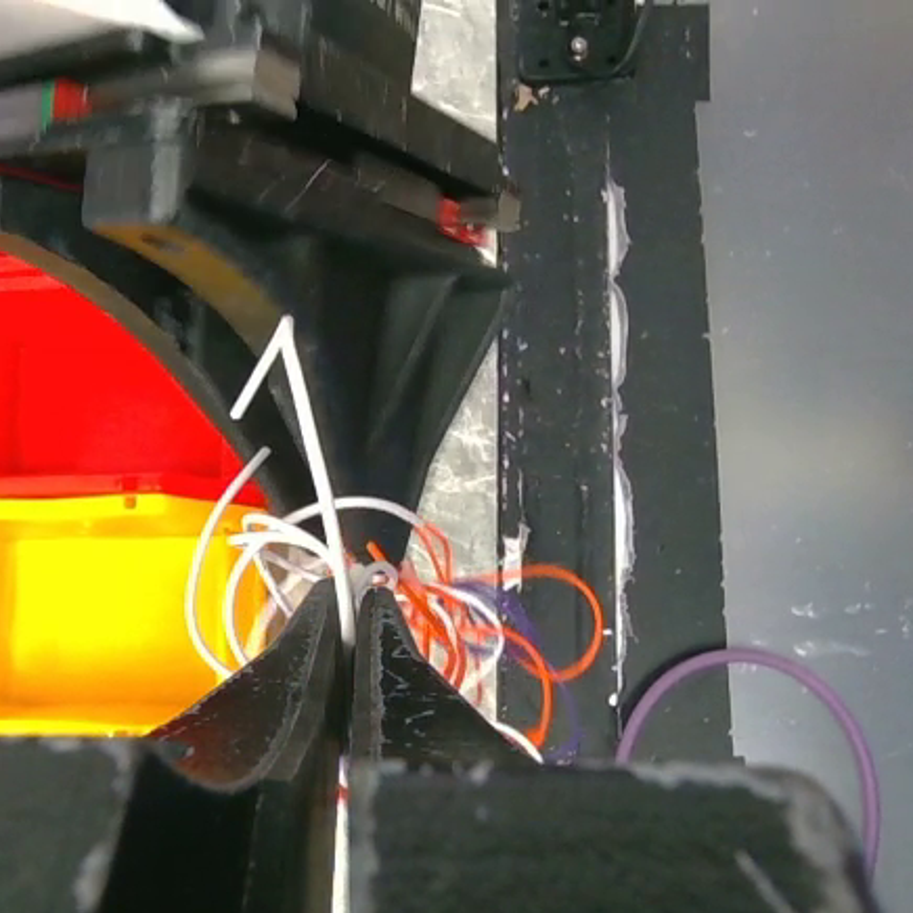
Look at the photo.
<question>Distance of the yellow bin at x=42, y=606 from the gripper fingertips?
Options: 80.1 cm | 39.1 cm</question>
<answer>39.1 cm</answer>
